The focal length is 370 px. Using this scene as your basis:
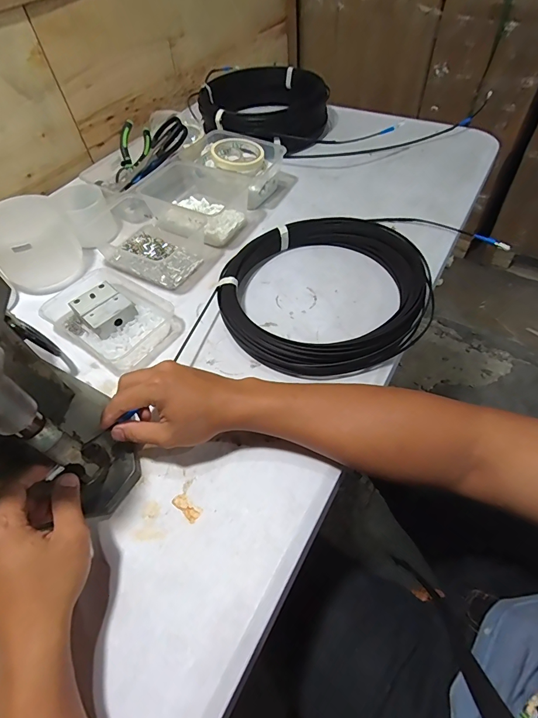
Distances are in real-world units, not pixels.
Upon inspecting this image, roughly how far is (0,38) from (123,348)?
0.678 m

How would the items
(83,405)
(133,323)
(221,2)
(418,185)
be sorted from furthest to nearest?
(221,2)
(418,185)
(133,323)
(83,405)

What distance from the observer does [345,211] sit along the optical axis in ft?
2.220

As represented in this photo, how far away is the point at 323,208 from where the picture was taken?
0.667 metres

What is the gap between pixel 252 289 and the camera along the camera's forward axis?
1.820ft

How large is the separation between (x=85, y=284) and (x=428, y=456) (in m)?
0.522

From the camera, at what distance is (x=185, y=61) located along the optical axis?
102.5cm

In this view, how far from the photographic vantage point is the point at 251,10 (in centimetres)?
116.1

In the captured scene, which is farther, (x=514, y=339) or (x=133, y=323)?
(x=514, y=339)

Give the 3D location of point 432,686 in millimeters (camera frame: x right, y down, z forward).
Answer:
(159, 318, 360)

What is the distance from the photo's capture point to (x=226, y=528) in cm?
36.3

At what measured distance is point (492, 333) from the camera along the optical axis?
1.324m

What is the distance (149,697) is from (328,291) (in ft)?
1.559

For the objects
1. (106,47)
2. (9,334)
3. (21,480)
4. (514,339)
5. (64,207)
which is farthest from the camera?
(514,339)

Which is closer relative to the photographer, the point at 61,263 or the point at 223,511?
the point at 223,511

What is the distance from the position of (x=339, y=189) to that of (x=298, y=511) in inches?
22.83

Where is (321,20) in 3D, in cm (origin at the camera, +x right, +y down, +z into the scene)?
(18.3, -117.1, 125.1)

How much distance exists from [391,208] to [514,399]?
0.863 m

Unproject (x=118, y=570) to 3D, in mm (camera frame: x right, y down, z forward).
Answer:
(-141, 198, 351)

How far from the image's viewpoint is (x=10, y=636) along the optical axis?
26.0 centimetres

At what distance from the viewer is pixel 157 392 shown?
354 mm

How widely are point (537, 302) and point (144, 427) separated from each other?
1.583 meters

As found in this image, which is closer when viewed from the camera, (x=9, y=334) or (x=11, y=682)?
(x=11, y=682)
